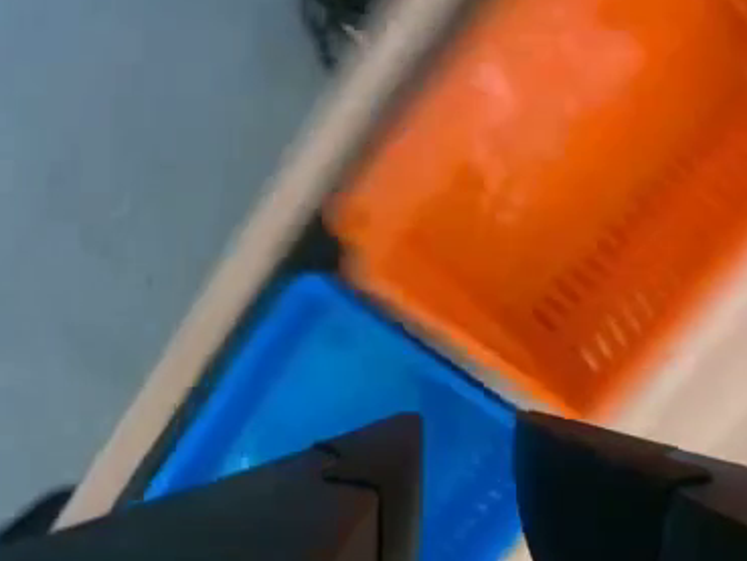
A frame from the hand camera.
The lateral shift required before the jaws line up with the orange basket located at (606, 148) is 6.9cm to the right.
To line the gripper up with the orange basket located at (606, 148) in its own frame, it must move 3.6cm up.
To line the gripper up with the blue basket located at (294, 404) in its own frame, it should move 6.1cm to the left and 7.1cm down.
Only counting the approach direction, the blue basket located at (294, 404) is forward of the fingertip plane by 16.3cm.
